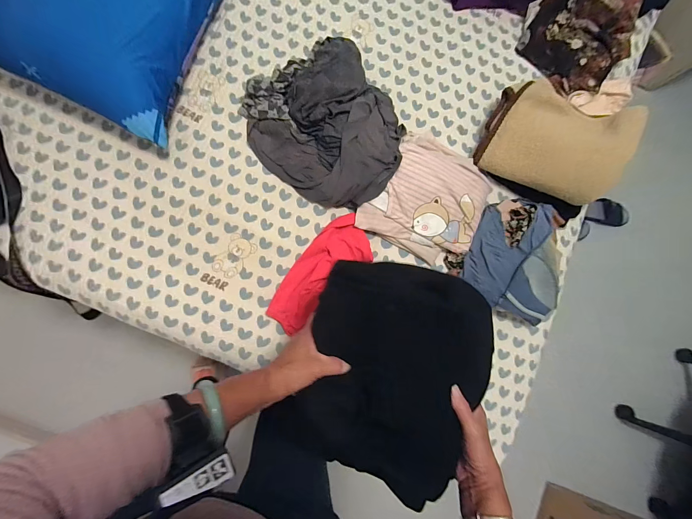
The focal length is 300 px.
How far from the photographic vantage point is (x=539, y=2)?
83.5cm

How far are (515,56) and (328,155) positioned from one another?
63.7cm

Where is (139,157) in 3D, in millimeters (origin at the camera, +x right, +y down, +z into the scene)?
(-489, -241, 717)

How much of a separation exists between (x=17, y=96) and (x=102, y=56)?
306mm

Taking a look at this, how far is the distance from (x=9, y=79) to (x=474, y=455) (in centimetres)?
121.3

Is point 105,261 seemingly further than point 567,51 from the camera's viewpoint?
No

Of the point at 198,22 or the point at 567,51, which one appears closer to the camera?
the point at 198,22

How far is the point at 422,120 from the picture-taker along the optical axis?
2.675ft

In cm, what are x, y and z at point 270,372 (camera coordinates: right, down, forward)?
(-9.5, 14.3, 38.5)

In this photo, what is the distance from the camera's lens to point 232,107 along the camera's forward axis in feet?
2.49

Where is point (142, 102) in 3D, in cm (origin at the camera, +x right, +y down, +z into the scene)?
(-42.4, -32.8, 63.1)

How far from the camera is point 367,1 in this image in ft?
2.77

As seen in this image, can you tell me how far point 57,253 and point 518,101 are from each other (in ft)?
3.69

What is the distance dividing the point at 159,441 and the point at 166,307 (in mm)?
459

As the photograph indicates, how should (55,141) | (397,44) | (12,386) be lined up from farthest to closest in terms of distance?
(12,386)
(397,44)
(55,141)

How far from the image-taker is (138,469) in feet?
0.89

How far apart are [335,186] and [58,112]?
0.67 metres

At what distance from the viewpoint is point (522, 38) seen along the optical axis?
33.84 inches

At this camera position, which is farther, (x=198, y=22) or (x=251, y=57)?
(x=251, y=57)

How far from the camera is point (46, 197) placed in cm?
68.4

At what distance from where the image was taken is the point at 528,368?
77.4cm

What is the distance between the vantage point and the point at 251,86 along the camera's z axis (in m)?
0.73

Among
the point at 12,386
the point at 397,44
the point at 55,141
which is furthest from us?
the point at 12,386
